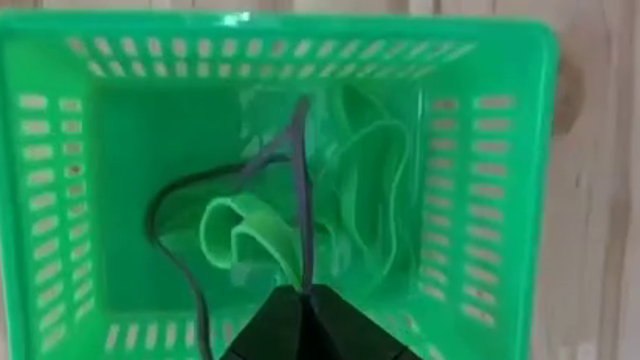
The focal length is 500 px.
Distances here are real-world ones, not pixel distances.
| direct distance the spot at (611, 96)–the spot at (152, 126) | 184 mm |
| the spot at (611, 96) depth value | 222 mm |
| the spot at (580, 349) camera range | 233 mm |
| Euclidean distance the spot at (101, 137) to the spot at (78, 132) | 9 mm |
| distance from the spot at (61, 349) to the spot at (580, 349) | 216 mm |
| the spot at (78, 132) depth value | 164 mm |
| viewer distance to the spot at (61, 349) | 140 mm |
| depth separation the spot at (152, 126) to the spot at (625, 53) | 46 mm |
